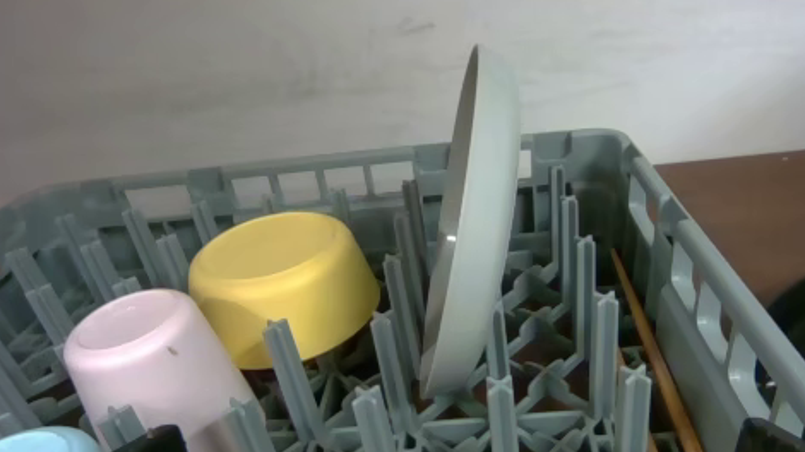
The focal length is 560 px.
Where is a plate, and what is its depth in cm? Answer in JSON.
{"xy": [473, 223], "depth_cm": 21.1}
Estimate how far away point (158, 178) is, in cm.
46.0
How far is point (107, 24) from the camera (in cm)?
53.7
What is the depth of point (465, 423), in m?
0.304
